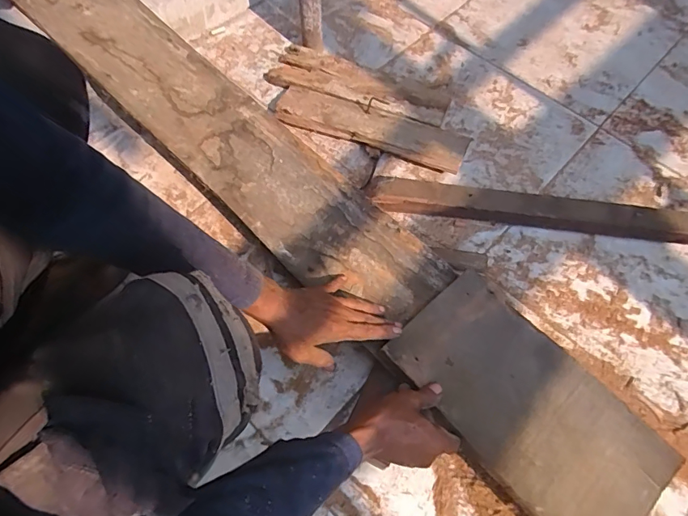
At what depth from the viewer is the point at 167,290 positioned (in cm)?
29.8

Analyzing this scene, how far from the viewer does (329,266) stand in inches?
24.93

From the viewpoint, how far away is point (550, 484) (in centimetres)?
51.1

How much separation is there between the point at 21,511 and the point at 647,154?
0.989m

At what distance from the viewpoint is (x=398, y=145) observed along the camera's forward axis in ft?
2.564

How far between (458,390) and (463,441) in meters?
0.057

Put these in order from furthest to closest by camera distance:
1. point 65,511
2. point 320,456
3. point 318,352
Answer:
point 318,352 > point 320,456 > point 65,511

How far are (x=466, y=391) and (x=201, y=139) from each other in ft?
1.752

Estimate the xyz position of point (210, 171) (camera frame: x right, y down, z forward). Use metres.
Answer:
(-0.201, -0.132, 0.686)

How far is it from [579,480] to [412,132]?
57.1 centimetres

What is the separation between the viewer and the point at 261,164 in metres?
0.696

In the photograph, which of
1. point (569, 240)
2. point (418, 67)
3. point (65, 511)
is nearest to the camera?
point (65, 511)

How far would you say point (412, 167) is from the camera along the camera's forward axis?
80.0cm

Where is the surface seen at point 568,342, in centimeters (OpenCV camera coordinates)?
(33.1, 12.5, 66.8)

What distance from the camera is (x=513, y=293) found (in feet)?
2.304

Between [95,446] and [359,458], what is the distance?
0.807 ft

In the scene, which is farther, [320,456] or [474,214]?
[474,214]

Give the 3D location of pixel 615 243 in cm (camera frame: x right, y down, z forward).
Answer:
(44.0, -2.3, 73.4)

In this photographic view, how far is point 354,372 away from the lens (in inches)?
25.04

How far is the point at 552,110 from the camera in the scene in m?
0.870

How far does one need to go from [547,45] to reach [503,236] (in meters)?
0.480

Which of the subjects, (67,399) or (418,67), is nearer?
(67,399)

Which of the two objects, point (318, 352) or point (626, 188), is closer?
point (318, 352)
